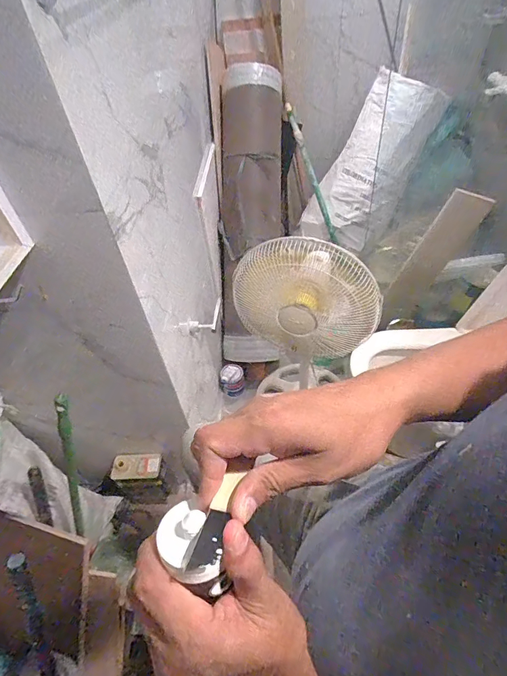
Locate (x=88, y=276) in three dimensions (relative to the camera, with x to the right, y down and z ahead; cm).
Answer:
(-34.2, -12.8, 80.2)

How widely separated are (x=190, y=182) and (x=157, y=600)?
4.612 ft

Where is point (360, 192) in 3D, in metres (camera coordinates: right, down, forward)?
(0.504, -0.685, 1.822)

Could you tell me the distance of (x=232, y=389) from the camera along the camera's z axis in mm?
1800

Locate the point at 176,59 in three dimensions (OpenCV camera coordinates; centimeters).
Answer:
(-28.3, -102.0, 141.8)

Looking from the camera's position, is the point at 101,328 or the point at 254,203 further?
the point at 254,203

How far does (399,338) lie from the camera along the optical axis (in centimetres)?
145.5

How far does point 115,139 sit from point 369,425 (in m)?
0.742

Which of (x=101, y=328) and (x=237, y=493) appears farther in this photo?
(x=101, y=328)

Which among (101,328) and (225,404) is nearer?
(101,328)

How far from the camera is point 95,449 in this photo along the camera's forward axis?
4.483 ft

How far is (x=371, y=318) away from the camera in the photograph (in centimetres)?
110.3

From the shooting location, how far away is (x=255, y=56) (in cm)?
180.8

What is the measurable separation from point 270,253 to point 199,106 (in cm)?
91.3

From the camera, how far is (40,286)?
2.692 ft

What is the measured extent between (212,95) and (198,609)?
188.8 cm

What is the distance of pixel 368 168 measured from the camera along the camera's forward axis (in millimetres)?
1792

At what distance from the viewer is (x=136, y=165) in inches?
33.23

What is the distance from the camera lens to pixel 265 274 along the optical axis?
1176 millimetres

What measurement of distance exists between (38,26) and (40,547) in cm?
121.9

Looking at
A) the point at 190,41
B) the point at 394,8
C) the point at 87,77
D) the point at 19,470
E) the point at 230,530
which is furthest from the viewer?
the point at 394,8

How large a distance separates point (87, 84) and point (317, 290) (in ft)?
2.554

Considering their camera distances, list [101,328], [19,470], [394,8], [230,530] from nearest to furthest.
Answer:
[230,530]
[101,328]
[19,470]
[394,8]
